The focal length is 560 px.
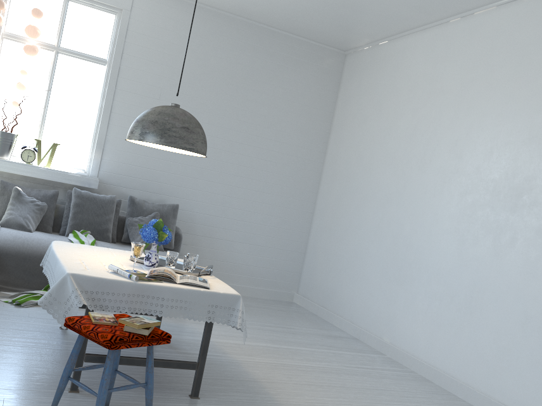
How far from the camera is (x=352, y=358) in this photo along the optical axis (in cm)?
557

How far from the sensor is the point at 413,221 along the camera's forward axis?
6036 mm

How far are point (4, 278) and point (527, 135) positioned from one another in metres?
4.94

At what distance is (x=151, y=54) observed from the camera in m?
7.06

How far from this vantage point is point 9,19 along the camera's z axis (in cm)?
646

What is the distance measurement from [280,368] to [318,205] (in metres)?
3.60

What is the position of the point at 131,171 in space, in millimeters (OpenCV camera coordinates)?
(-1768, -397, 7077)

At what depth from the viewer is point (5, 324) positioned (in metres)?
4.37

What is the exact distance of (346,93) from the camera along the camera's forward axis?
25.8 ft

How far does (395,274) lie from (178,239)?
2643 millimetres

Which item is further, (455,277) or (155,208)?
(155,208)

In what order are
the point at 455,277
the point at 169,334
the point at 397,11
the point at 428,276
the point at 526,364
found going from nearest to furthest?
1. the point at 169,334
2. the point at 526,364
3. the point at 455,277
4. the point at 428,276
5. the point at 397,11

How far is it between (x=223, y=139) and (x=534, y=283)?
4.33 metres

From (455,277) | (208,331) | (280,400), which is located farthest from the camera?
(455,277)

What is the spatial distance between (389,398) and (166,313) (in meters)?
2.11

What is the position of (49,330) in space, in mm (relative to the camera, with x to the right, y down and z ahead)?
(-1771, 1018, 4444)

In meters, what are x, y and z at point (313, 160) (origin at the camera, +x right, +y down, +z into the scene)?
(0.61, -0.60, 8.06)

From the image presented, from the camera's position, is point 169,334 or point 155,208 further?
point 155,208

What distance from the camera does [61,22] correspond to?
666 cm

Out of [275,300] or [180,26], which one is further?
[275,300]

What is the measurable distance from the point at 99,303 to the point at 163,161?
406 centimetres

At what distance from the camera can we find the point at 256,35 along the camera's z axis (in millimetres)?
7570

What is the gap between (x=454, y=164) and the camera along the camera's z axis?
561 cm
